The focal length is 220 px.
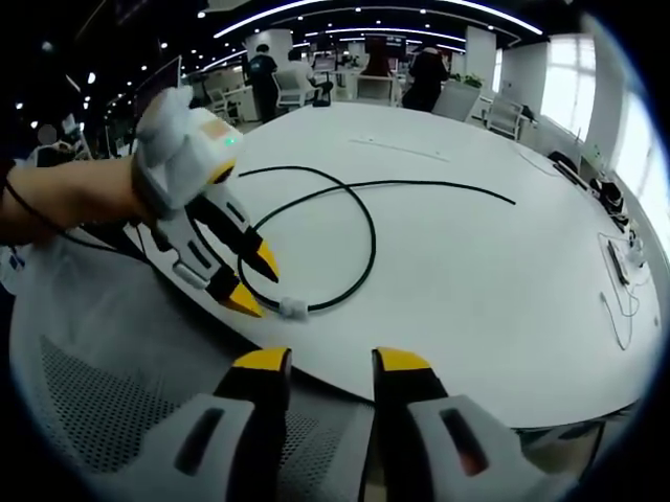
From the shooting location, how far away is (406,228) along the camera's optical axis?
1.091ft

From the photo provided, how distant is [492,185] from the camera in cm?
42.0

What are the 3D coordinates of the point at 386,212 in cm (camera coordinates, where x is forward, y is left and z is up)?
(36.0, -8.9, 6.6)

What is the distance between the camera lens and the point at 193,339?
226 millimetres

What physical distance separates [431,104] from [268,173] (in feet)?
8.578

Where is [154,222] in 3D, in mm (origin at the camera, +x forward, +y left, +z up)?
(120, 131, 22)

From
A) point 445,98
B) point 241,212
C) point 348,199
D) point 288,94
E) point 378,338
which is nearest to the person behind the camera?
point 241,212

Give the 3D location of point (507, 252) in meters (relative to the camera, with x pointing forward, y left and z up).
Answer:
(0.286, -0.290, -0.001)

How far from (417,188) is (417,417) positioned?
1.385 ft

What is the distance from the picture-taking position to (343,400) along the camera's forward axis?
18.4 cm

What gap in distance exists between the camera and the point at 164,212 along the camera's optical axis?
11.9 cm

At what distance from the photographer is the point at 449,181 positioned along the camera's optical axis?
0.426 metres

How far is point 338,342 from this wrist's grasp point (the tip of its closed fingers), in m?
0.105

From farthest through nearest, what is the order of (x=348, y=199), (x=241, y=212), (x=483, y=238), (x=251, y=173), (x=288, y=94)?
(x=288, y=94) → (x=251, y=173) → (x=348, y=199) → (x=483, y=238) → (x=241, y=212)

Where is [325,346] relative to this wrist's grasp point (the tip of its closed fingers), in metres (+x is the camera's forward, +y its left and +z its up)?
(0.096, 0.014, -0.040)

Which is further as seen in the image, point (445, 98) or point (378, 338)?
point (445, 98)

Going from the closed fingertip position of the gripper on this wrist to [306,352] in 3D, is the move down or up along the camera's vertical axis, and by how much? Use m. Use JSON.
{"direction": "down", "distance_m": 0.046}

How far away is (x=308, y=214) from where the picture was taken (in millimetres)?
366

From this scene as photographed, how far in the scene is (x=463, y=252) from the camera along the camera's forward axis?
294 mm

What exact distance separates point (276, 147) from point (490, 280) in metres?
0.620

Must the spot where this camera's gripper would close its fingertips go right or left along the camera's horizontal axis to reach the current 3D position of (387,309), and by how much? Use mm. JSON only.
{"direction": "right", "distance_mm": 59}

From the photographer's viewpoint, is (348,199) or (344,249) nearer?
(344,249)

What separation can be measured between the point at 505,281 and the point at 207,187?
390 mm

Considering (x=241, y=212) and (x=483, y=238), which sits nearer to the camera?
(x=241, y=212)

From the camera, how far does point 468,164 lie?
1.597ft

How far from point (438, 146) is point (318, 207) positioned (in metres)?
0.453

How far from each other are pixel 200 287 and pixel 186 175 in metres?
0.091
